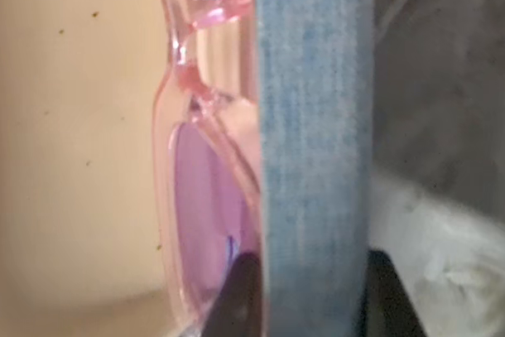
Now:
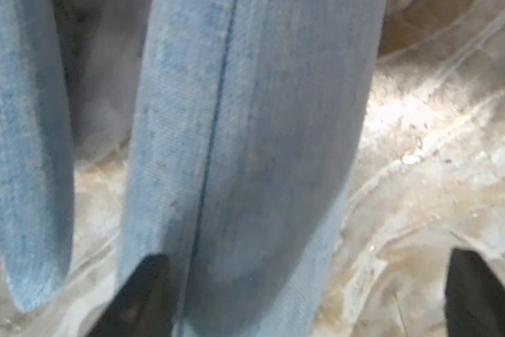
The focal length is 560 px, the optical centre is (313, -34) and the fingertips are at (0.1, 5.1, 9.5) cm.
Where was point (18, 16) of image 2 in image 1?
[355, 243]
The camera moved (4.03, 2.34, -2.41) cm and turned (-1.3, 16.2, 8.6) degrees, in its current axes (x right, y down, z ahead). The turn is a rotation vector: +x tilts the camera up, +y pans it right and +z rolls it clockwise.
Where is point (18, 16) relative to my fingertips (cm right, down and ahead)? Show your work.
Match in image 1: (355, 243)
Lens distortion: small
With the camera's turn undone = (355, 243) rotated by (1.3, -16.2, -8.6) degrees = (236, 232)
Disparity in x = 236 − 18 = 218 px
Pixels from centre = 236 − 313 = -77 px
Depth = (focal length × move right − pixels from centre × move ahead) / disparity = (560 × 4.03 − (-77) × (-2.41)) / 218 = (2256.8 − 185.57) / 218 = 2071.23 / 218 = 9.5 cm
Right of the camera = (x − centre x) × depth / focal length = (18 − 313) × 9.5 / 560 = -5.0 cm
Down from the camera = (y − centre y) × depth / focal length = (16 − (-34)) × 9.5 / 560 = 0.8 cm
From the fingertips = (right, down, depth) − fingertips = (-5.0, 0.8, 9.5) − (0.1, 5.1, 9.5) = (-5.1, -4.3, 0.0) cm
Between the fingers? no
